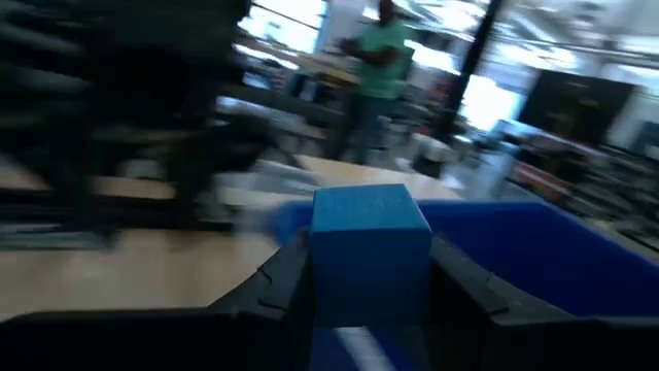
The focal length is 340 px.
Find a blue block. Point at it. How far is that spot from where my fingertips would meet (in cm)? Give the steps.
Where the fingertips would meet: at (365, 243), depth ≈ 10.9 cm
Blue block: at (372, 235), depth ≈ 8.5 cm
Forward = object depth - fingertip depth = 8.5 - 10.9 = -2.4 cm
Right of the fingertips ≈ -0.1 cm
Down from the fingertips ≈ -0.6 cm
Straight-line distance = √(forward² + right² + down²) = √((-2.4)² + (-0.1)² + (-0.6)²) = 2.5 cm
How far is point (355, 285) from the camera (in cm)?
8.9
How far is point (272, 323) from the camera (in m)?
0.055
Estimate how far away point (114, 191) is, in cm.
61.3
